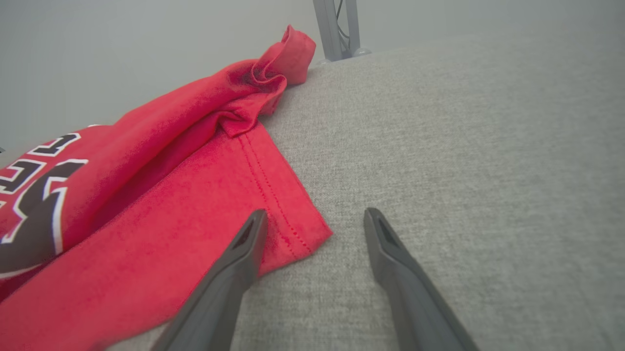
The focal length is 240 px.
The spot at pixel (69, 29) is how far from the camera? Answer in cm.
43.4 centimeters
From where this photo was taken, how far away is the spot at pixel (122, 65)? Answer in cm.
49.1 centimeters
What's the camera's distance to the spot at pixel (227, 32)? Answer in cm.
43.9 centimeters
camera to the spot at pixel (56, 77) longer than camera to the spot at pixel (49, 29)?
Yes
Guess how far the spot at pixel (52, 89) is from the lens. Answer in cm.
53.6 centimeters
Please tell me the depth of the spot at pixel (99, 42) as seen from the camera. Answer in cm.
45.4 centimeters
